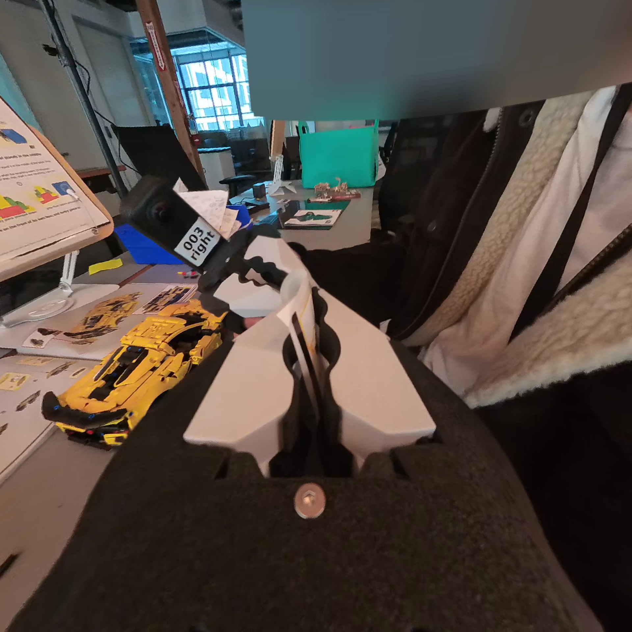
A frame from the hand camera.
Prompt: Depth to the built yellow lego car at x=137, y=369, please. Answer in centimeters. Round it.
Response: About 31 cm.

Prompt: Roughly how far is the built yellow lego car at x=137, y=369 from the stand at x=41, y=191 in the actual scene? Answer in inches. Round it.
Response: About 18 in.

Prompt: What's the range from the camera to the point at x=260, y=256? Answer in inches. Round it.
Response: About 8 in.

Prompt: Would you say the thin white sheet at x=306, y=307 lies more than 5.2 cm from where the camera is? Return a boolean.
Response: True

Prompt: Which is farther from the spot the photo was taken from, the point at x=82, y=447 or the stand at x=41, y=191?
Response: The stand at x=41, y=191.

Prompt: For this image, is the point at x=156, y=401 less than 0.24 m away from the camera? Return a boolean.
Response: False

